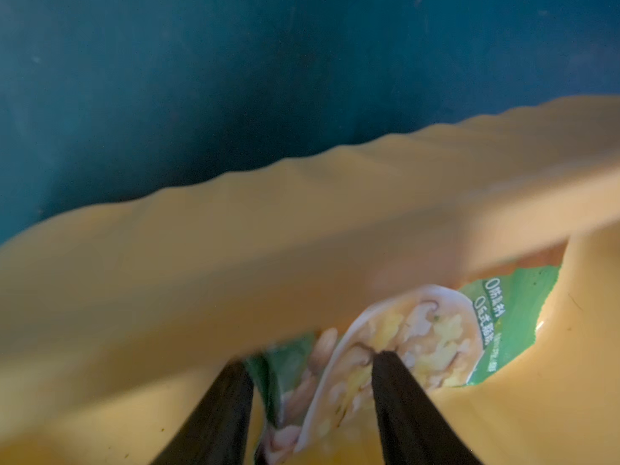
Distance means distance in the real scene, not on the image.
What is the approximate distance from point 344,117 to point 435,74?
0.158ft

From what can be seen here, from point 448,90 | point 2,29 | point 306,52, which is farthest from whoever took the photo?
point 448,90

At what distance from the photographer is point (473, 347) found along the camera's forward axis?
137 mm

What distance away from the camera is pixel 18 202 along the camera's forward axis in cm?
7.3

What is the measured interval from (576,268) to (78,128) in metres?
0.225

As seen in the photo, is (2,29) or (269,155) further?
(269,155)

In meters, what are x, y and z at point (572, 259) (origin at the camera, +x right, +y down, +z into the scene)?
(0.141, 0.013, 0.155)

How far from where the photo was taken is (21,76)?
0.203 ft

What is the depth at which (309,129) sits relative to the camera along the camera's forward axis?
10.2cm

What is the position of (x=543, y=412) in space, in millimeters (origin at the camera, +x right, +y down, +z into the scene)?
(125, 89, 159)

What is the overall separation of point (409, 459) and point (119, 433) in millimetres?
102

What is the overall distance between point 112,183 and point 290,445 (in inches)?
4.02

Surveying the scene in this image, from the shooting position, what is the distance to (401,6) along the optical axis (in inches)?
3.84

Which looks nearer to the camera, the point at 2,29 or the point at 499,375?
the point at 2,29

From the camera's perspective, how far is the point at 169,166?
0.280ft

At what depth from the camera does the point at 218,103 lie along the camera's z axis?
0.275ft

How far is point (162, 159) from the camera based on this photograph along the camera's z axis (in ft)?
0.274

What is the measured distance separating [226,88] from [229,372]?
7.8 centimetres

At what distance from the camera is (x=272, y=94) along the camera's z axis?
9.0cm

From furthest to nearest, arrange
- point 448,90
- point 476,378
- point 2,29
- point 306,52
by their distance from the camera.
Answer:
point 476,378
point 448,90
point 306,52
point 2,29

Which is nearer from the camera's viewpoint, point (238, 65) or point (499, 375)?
point (238, 65)

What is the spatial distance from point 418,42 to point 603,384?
184 mm

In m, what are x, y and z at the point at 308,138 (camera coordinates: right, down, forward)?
(-0.001, -0.033, 0.103)
